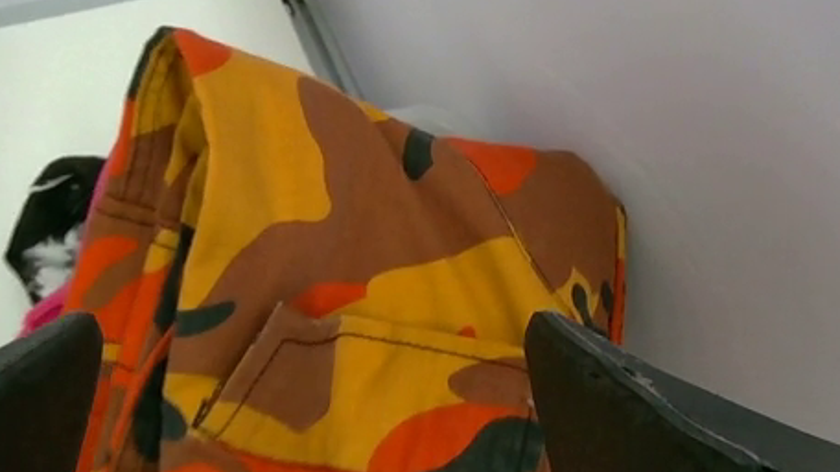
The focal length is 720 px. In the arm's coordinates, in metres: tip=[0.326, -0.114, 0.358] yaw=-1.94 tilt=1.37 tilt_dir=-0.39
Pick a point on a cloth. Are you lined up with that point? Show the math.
Cloth: pixel (312, 275)
Spot straight below the gripper: (283, 443)
Offset right in the picture ≈ 0.008 m
Offset up in the picture ≈ 0.055 m
Picture right, in the arm's axes = (cos(yaw), sin(yaw)) = (cos(-1.94), sin(-1.94)) = (-0.361, -0.933)
Picture up, in the arm's axes = (-sin(yaw), cos(yaw)) = (0.933, -0.361)
Move = offset right × picture right + offset up × picture up = 0.008 × (-0.361, -0.933) + 0.055 × (0.933, -0.361) = (0.048, -0.027) m
Goal = tip + move = (0.326, -0.114) + (0.048, -0.027) = (0.374, -0.141) m
Length of the move = √(0.048² + (-0.027)²) = 0.055 m
Lined up (within 0.02 m)? 0.055 ≥ 0.02, so no
